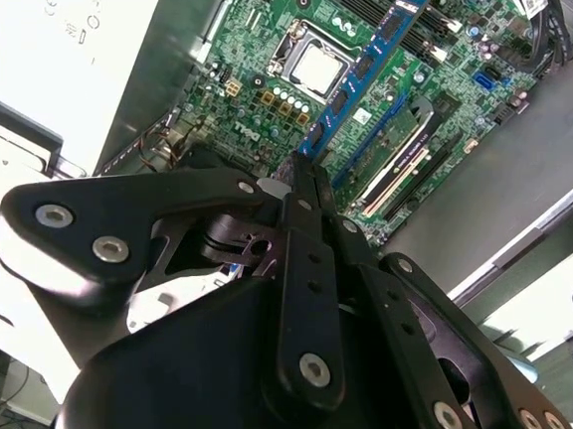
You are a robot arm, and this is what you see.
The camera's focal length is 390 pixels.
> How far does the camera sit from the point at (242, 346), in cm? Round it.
7
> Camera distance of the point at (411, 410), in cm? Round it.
7
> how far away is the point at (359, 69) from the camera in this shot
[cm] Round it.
16
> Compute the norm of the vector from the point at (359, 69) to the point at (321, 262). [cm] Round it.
10
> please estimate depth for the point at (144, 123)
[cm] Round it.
30
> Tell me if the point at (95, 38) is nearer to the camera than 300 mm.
yes
